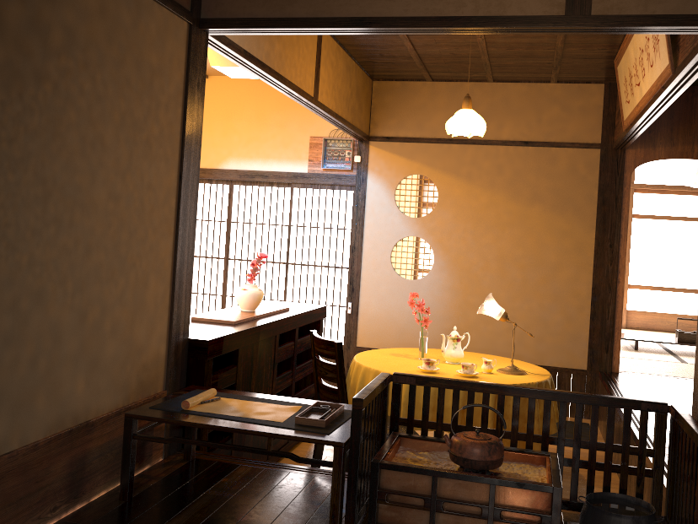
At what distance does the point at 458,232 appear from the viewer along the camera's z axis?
707cm

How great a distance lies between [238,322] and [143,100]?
5.28 feet

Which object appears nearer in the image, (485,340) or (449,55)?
(449,55)

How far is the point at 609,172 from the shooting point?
6.74m

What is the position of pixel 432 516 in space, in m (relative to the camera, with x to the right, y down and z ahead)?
(0.28, 0.86, 2.59)

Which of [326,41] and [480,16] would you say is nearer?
[480,16]

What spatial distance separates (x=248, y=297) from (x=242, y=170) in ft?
10.1

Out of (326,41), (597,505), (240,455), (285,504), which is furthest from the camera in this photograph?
(326,41)

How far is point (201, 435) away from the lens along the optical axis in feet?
11.9

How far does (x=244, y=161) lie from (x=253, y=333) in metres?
3.69

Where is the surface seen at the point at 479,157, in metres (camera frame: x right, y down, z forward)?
(1.23, -0.98, 7.01)

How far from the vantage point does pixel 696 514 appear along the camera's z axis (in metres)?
2.47

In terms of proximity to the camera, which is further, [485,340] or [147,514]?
[485,340]

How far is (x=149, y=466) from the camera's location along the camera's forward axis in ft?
11.0

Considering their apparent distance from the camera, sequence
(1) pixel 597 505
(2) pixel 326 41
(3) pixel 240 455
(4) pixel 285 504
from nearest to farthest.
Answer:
(1) pixel 597 505 → (4) pixel 285 504 → (3) pixel 240 455 → (2) pixel 326 41

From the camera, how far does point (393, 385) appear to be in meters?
3.23

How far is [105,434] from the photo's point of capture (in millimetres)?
2960

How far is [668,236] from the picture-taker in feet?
47.8

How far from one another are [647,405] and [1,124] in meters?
2.56

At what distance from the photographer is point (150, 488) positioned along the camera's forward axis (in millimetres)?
3067

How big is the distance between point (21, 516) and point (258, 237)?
23.9 ft

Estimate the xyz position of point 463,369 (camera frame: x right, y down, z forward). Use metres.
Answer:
(0.70, 0.66, 4.66)

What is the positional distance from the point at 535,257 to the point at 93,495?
4.92 m
